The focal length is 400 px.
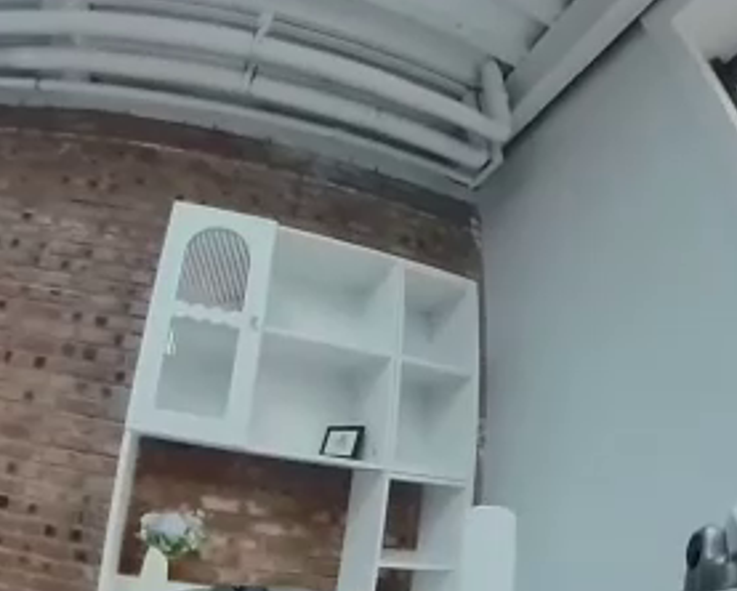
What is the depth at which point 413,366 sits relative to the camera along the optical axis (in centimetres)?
121.2

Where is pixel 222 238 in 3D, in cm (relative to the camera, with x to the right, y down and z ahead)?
(-38.2, -16.5, 104.6)

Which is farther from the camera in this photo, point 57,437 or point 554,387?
point 554,387

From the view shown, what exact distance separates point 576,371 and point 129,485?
1.43 meters

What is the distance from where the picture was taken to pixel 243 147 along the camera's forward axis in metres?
1.59

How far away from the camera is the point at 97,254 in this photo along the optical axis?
1.16 metres

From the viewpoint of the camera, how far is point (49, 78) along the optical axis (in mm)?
1175

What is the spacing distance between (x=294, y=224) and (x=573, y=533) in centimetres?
141.3

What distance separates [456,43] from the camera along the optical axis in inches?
66.89

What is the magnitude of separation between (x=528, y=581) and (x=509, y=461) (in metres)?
0.42

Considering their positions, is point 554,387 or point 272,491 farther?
point 554,387

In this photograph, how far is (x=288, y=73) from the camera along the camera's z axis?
1.48 meters

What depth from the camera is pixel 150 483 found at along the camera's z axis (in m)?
0.96

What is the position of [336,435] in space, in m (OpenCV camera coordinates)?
(-0.084, 0.423, 1.187)

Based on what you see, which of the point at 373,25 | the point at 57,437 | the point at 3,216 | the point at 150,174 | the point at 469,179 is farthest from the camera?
the point at 469,179

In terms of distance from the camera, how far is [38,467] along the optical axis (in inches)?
32.34

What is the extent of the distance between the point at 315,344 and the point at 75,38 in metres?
1.48

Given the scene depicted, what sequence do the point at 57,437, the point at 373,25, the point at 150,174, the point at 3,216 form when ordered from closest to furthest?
the point at 57,437 < the point at 3,216 < the point at 150,174 < the point at 373,25

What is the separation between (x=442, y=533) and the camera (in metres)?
1.12

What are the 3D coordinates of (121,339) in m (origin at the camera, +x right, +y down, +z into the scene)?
(-0.762, 0.114, 1.090)

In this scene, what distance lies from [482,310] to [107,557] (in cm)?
167.8

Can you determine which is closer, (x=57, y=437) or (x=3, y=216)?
(x=57, y=437)

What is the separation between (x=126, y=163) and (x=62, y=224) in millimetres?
350
